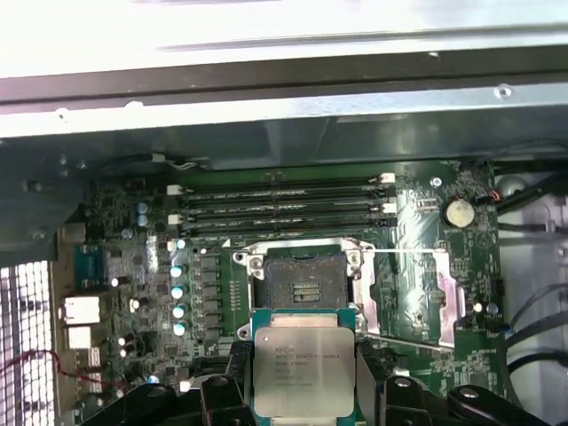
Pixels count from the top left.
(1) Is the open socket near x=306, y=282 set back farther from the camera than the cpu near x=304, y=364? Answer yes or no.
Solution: yes
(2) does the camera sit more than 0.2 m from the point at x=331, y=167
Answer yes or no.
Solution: yes
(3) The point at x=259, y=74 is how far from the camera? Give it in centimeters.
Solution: 10.7 cm, roughly.
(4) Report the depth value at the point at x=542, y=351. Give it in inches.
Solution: It's 10.5 in away.
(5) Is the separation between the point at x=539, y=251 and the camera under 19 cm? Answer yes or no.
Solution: no
